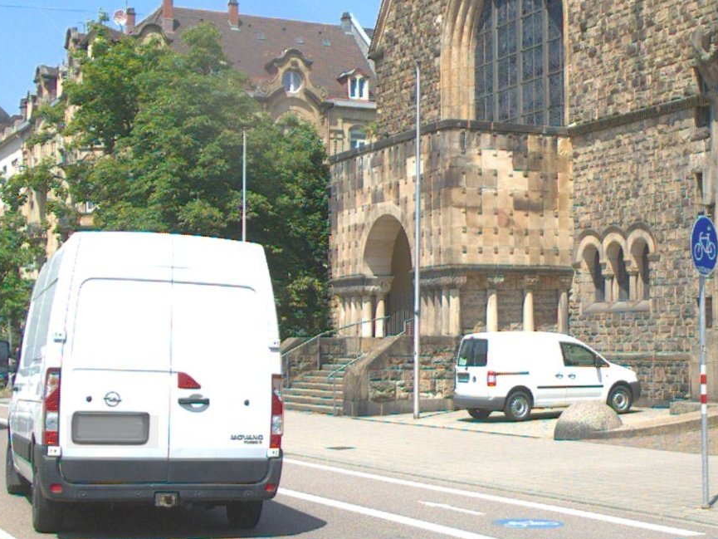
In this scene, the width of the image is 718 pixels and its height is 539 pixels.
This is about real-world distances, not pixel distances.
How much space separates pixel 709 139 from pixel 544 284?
21.7 feet

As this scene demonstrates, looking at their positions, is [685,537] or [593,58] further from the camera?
[593,58]

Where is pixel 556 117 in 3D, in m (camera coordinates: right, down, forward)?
(5.41, -3.97, 36.67)

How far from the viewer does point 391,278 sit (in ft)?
125

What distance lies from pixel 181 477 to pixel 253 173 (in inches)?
1395

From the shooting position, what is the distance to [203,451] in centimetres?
1099

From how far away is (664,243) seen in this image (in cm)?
3100

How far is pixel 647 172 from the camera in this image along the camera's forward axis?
3166cm

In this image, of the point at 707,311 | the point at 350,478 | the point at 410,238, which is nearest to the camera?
the point at 350,478

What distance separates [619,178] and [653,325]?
12.2ft

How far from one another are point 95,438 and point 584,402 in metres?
14.3

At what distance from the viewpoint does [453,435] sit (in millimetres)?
25602

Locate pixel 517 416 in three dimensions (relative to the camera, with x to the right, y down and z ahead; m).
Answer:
(3.37, 2.98, 28.26)

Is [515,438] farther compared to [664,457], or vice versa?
[515,438]

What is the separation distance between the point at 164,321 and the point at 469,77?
101 ft

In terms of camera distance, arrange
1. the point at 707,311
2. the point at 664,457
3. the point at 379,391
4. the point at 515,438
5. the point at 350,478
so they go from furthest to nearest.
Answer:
1. the point at 379,391
2. the point at 707,311
3. the point at 515,438
4. the point at 664,457
5. the point at 350,478

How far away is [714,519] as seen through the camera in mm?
13065

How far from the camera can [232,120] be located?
45711 millimetres

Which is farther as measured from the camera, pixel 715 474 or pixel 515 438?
pixel 515 438

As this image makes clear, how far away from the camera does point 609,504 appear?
14.5m

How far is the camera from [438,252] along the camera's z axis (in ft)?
110

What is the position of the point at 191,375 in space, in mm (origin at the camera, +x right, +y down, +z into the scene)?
(-1347, 824, 10974)

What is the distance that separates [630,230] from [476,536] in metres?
21.1
